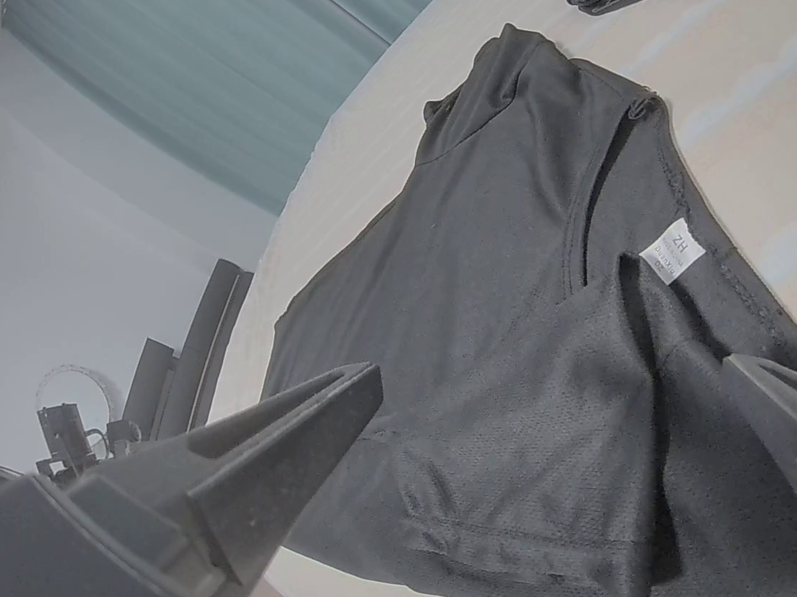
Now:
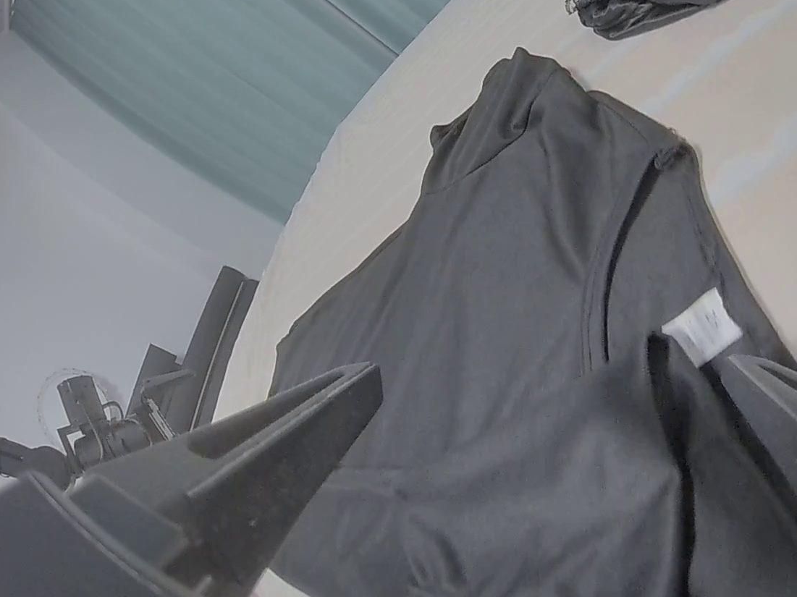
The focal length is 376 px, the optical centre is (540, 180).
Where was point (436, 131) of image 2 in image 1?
[430, 107]
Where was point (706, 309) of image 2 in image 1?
[673, 235]
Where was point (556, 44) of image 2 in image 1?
[543, 22]
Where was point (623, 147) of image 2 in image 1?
[601, 104]
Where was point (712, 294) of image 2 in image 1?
[679, 222]
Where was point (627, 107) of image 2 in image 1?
[607, 71]
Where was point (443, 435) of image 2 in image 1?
[435, 377]
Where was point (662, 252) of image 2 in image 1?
[635, 191]
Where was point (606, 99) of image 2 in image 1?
[587, 65]
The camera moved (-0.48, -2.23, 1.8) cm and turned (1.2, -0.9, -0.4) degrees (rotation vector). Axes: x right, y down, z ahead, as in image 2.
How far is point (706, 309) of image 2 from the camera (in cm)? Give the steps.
Match in image 1: (673, 235)
Lens distortion: too large to triangulate
Depth ≈ 13.1 cm
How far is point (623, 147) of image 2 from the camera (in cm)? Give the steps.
Match in image 1: (601, 104)
Lens distortion: small
With the camera's turn undone = (601, 104) rotated by (-1.2, 0.9, 0.4) degrees = (607, 112)
Parallax in y = 112 − 147 = -35 px
Pixels from centre = 112 − 180 = -68 px
Depth = (focal length × move down − pixels from centre × move ahead) / parallax = (376 × (-2.23) − (-68) × 1.8) / (-35) = (-838.48 − (-122.4)) / (-35) = -716.08 / (-35) = 20.5 cm
